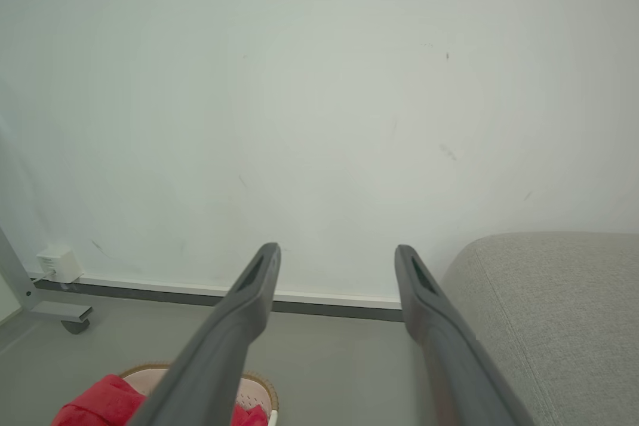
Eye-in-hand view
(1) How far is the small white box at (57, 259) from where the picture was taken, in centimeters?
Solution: Looks like 78 cm.
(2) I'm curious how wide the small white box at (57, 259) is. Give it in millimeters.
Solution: Close to 96 mm.
